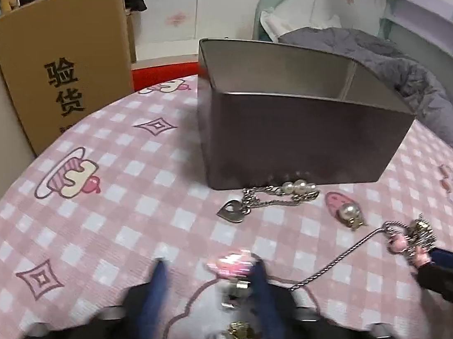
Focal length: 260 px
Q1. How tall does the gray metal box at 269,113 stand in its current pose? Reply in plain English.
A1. I'd say 7 cm.

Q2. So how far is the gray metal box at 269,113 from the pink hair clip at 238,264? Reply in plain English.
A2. Estimated: 8 cm.

